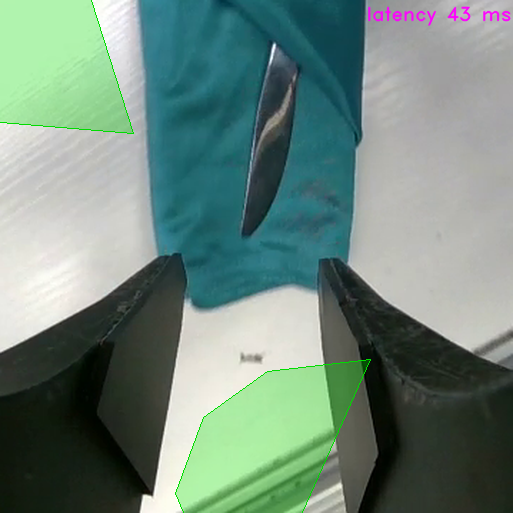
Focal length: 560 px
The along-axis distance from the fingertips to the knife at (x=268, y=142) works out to 9.2 centimetres.
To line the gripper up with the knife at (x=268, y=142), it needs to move 0.5 centimetres right.
